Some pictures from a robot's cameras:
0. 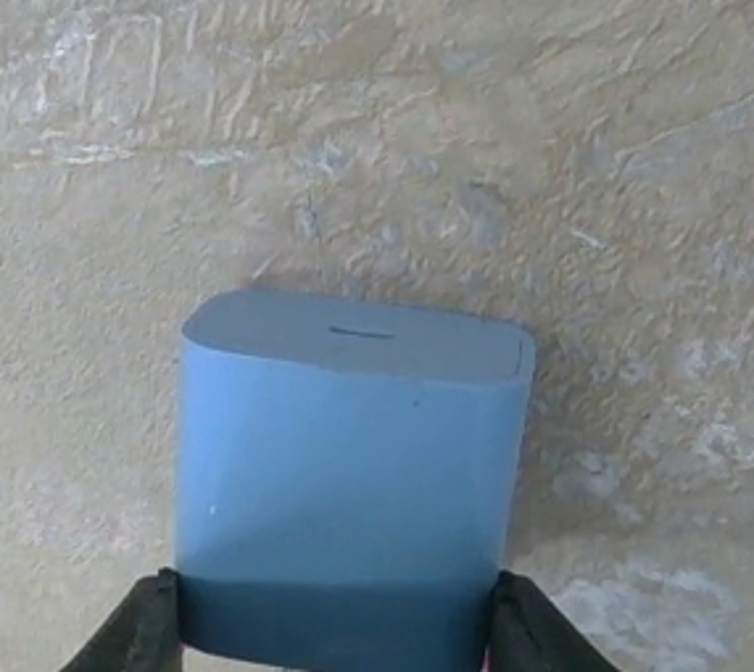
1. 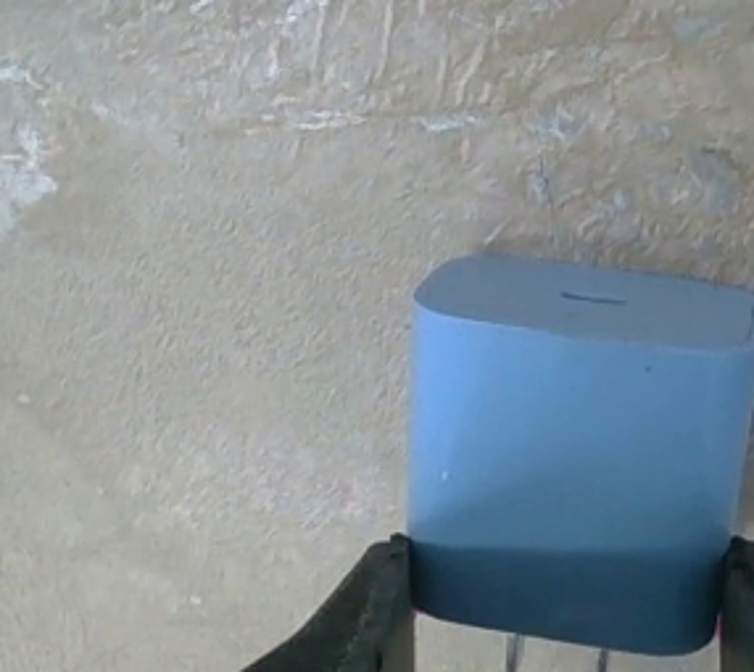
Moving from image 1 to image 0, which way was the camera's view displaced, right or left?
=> right
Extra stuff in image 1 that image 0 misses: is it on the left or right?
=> left
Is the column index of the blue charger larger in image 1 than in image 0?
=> yes
